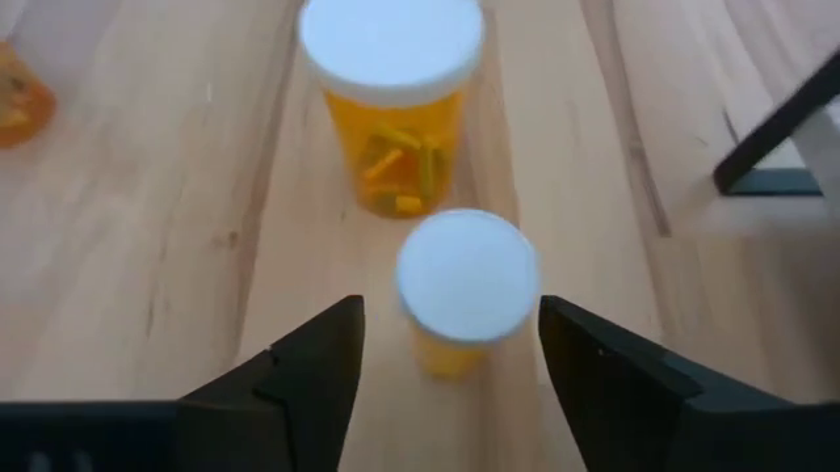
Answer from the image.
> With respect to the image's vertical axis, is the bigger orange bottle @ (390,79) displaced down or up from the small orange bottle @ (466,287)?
up
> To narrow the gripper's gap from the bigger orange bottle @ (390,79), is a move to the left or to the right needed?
left
